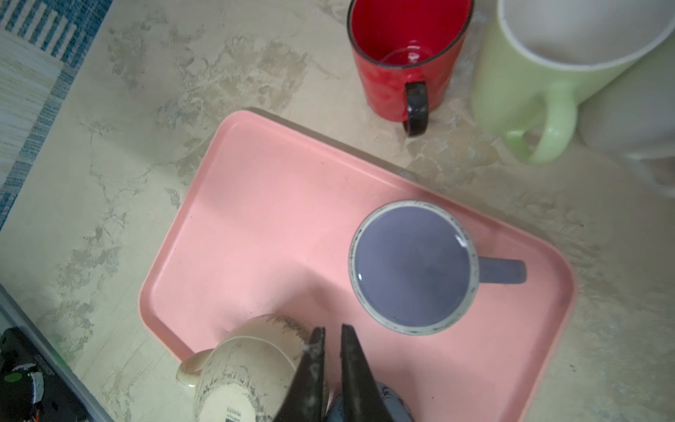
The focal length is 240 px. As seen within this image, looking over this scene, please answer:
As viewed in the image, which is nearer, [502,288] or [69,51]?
[502,288]

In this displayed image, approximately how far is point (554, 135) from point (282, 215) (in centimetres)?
22.8

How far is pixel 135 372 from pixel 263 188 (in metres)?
0.265

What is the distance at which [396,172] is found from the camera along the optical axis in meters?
0.241

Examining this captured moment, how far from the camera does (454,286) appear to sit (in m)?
0.134

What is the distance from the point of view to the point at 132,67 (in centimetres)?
37.7

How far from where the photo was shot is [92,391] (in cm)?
30.2

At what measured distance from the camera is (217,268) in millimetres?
277

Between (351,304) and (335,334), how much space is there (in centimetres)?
3.1

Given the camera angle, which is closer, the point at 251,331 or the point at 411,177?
the point at 251,331

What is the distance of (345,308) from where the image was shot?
0.760ft

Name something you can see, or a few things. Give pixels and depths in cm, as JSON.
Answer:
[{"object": "red mug", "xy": [394, 83], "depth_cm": 18.0}, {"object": "pink tray", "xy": [256, 219], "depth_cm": 27.3}, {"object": "inverted cream mug", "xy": [237, 373], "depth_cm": 15.9}, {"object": "purple mug", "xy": [412, 266], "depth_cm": 14.2}]

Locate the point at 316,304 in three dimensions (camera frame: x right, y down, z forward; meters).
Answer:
(-0.017, 0.091, 0.240)

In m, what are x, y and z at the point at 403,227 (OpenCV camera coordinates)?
(0.043, 0.011, 0.146)

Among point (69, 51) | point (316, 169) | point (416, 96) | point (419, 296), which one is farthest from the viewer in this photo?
point (69, 51)

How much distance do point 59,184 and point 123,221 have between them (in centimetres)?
16.5

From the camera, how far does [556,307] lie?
0.607 feet

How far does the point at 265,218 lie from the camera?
0.270 m
